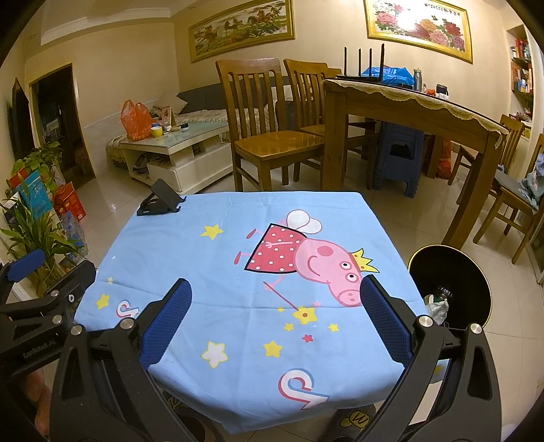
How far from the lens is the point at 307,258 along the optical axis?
1.158 ft

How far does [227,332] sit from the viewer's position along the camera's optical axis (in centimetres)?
24.8

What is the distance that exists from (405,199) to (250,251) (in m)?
1.42

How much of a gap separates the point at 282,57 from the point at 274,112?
1.44m

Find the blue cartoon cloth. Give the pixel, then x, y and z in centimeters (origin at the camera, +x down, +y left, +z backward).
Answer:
(237, 271), at (8.9, 6.3, -34.1)

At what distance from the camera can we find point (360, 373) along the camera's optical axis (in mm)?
184

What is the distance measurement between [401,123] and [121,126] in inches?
137.86

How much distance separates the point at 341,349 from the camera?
0.21 meters

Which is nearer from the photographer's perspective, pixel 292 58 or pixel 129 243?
pixel 129 243

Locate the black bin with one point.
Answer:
(452,282)

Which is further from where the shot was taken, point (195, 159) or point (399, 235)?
point (195, 159)

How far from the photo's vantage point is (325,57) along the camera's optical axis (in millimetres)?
1735

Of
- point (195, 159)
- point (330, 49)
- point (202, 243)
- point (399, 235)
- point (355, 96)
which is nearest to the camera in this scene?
point (202, 243)

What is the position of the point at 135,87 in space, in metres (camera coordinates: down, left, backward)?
(-2.097, 2.231, -2.285)

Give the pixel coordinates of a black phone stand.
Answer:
[160, 200]

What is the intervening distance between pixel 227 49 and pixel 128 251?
3.08 m

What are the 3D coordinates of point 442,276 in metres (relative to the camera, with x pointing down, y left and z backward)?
(0.147, -0.428, -0.390)

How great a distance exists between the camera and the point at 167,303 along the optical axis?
0.08 metres

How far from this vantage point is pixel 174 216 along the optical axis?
48.4cm

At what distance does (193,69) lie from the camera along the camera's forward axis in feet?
8.63
